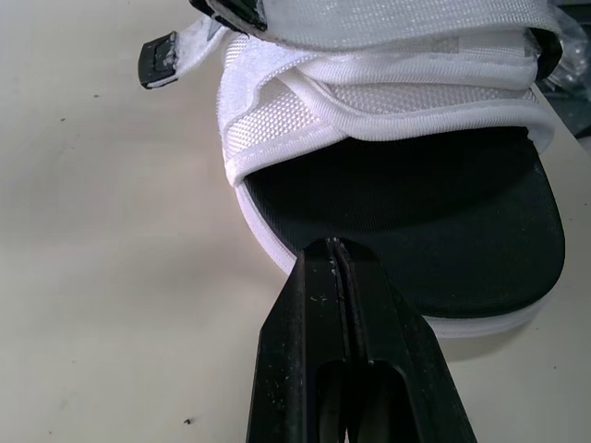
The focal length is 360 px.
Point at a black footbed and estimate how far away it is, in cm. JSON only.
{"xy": [454, 208], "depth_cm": 11.2}
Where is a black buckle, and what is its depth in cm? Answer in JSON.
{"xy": [157, 62], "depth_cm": 13.5}
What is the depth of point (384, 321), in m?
0.062
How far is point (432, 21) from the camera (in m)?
0.087
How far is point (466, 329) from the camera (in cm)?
10.0
